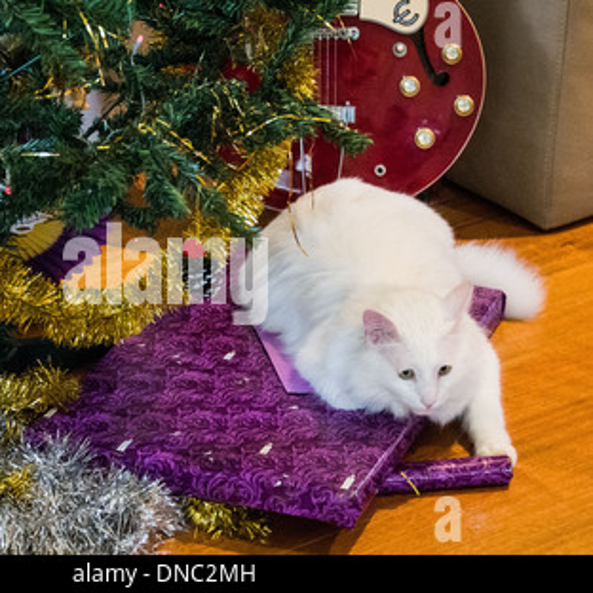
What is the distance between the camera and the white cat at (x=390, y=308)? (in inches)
~80.2 inches.
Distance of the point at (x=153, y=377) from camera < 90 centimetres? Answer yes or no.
No.
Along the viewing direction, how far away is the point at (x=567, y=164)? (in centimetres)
~265.2 centimetres.
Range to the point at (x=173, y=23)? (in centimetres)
~206.5 centimetres.
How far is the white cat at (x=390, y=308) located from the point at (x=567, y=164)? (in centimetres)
~75.7 centimetres.
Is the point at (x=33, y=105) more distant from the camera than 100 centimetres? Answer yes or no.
Yes.
